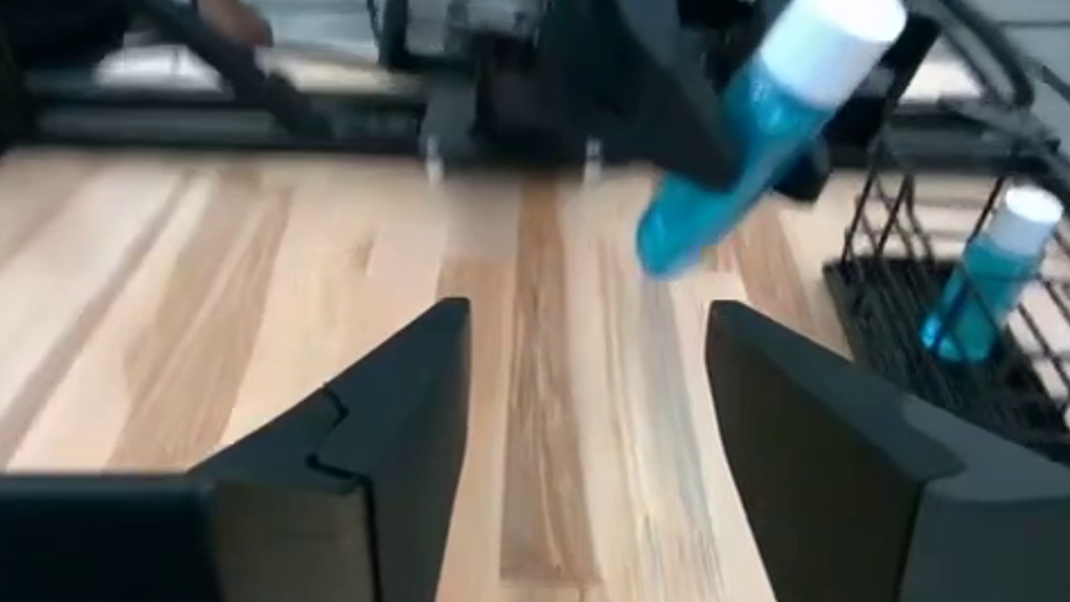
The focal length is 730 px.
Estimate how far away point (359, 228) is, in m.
0.46
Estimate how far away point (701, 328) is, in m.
0.39
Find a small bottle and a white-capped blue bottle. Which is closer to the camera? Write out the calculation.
Small bottle: pixel (1003, 255), depth ≈ 31.4 cm
White-capped blue bottle: pixel (839, 28), depth ≈ 14.4 cm
Depths: 14.4 < 31.4
Closer: white-capped blue bottle
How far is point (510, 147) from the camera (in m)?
0.50
